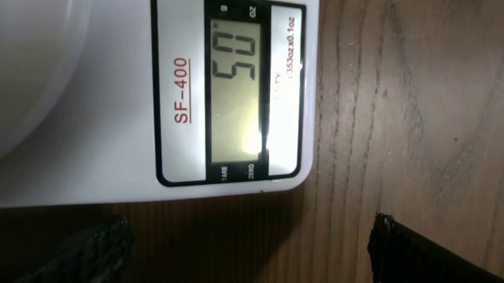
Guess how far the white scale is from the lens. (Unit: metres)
around 0.090 m

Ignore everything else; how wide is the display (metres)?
around 0.018 m

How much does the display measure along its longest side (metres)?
around 0.051 m

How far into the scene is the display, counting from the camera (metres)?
around 0.093 m

